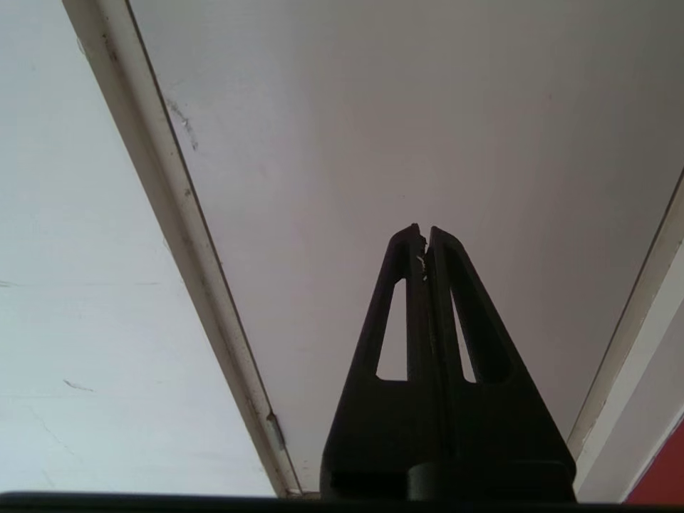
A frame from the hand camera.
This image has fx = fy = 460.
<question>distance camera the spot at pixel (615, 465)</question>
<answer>About 74 cm.</answer>
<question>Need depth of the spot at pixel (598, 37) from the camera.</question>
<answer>About 37 cm.</answer>
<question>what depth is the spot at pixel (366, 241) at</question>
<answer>About 53 cm.</answer>
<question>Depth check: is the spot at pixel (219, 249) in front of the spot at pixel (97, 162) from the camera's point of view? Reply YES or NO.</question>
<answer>NO.</answer>
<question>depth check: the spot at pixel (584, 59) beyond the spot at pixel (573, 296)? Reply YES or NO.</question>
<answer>NO.</answer>
